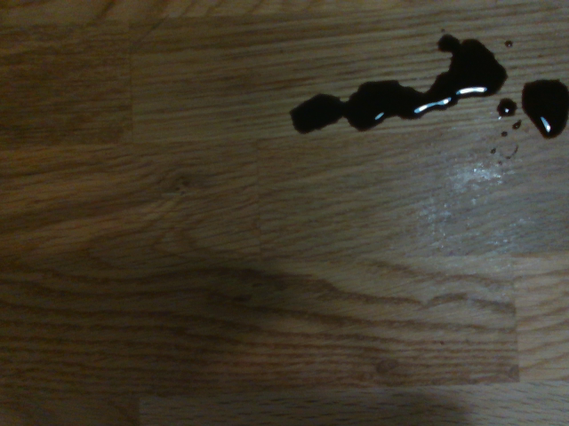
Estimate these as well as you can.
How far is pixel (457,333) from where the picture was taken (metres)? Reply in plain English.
Somewhere near 0.209 m.
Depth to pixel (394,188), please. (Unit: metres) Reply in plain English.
The depth is 0.212 m.
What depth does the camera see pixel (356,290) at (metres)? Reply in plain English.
Pixel (356,290) sits about 0.210 m away.
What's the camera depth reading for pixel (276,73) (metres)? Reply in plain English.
It's roughly 0.215 m from the lens.
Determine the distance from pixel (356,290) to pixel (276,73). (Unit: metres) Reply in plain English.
~0.092 m
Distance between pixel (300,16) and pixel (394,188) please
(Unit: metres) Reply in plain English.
Close to 0.079 m.
